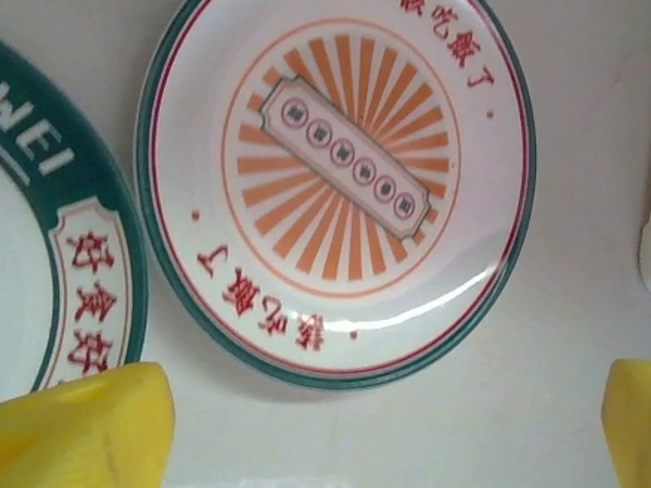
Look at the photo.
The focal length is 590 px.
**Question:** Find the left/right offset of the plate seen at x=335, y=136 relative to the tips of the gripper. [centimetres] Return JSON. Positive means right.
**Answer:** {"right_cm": -2}

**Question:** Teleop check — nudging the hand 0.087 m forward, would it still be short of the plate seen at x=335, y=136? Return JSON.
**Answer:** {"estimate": true}

